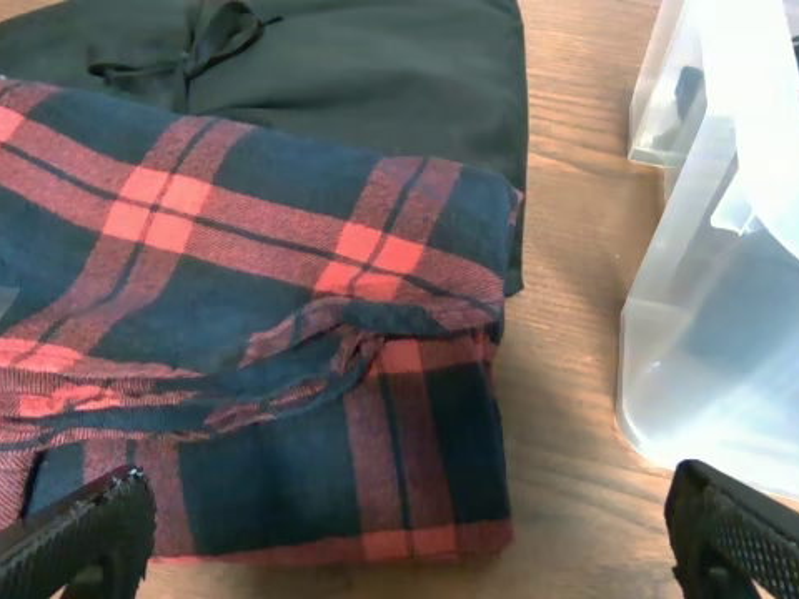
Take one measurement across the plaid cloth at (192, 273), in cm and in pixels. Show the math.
Actual size ≈ 15.4 cm
Endpoints: (192, 117), (192, 558)
Apparent size = 558 - 117 = 441 px
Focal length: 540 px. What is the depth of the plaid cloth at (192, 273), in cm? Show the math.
Depth = focal length × actual size / apparent size = 540 × 15.4 / 441 = 18.9 cm
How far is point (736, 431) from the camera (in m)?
0.161
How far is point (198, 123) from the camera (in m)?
0.204
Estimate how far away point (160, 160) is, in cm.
19.8
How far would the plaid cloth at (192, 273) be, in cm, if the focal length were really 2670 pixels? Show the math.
Depth = focal length × actual size / apparent size = 2670 × 15.4 / 441 = 93.2 cm
